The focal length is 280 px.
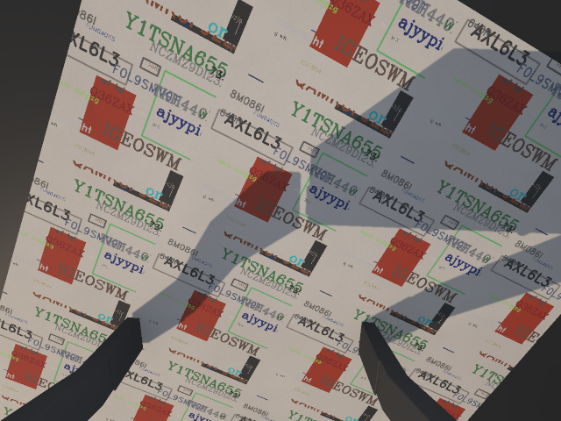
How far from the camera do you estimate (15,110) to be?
3.83 inches

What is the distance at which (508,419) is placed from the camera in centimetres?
12.9

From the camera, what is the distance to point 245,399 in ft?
0.419

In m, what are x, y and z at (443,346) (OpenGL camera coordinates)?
(0.070, -0.058, -0.119)

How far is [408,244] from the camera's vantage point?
0.353 ft

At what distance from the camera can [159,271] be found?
112mm

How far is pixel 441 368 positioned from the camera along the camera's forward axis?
0.400ft

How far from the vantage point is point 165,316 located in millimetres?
117

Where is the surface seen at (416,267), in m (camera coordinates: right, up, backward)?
(0.054, -0.023, -0.110)

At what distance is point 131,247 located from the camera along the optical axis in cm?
10.9

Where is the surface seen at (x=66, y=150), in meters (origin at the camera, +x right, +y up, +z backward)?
(-0.077, 0.022, -0.100)

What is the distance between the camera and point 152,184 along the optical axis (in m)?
0.103
